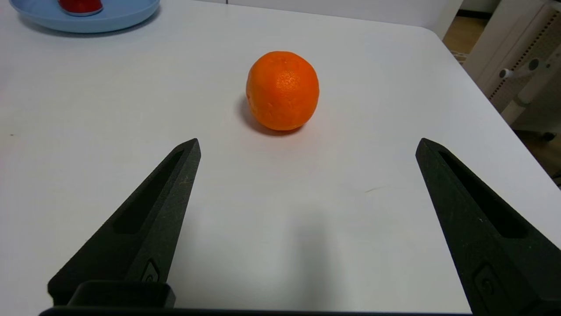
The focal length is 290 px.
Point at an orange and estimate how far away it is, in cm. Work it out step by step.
Location: (282, 90)
Endpoints: (282, 51), (282, 131)
Size in pixels = 131 - 51 = 80 px
Actual size ≈ 7.6 cm
Depth = focal length * actual size / size in pixels = 290 * 7.6 / 80 = 27.6 cm
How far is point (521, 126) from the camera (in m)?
1.217
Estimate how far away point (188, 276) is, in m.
0.194
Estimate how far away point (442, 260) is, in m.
0.222
